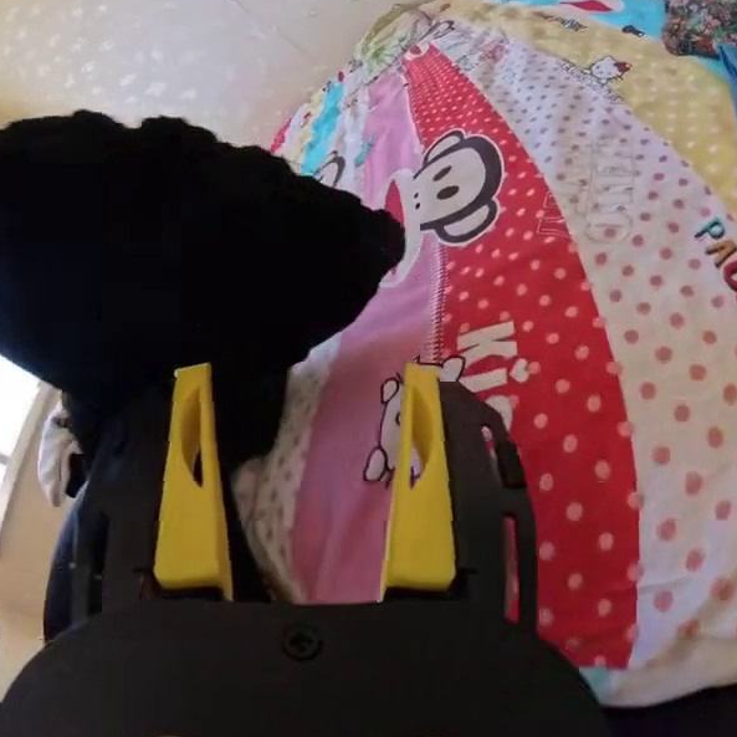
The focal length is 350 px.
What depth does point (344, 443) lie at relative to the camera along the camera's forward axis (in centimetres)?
22.5

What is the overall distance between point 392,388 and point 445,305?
6.9 centimetres

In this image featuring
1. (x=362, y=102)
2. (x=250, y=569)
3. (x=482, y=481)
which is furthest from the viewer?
(x=362, y=102)

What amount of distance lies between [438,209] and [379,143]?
0.865 feet

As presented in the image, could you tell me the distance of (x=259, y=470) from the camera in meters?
0.272

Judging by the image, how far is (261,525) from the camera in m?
0.240

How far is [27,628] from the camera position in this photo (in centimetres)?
73.1

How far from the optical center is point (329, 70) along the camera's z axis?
3.516ft

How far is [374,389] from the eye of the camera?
0.235 meters

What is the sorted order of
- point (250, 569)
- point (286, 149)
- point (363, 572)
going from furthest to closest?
point (286, 149) → point (250, 569) → point (363, 572)

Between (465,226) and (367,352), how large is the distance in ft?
0.421

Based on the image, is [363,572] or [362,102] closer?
[363,572]

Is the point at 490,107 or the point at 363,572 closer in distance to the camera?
the point at 363,572

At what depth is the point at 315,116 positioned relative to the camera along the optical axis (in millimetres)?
958

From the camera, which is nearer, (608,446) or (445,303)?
(608,446)

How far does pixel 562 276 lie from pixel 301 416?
0.208 metres

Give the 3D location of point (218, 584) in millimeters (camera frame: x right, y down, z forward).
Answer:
(-27, 42, 55)

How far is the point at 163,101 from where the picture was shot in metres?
1.129

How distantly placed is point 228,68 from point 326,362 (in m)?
1.519

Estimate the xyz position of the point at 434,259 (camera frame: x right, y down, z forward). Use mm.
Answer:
(54, -86, 273)

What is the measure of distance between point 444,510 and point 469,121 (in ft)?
1.325

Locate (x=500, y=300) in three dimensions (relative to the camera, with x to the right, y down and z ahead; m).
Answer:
(0.083, -0.042, 0.211)

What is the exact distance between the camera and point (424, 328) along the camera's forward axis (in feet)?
0.788
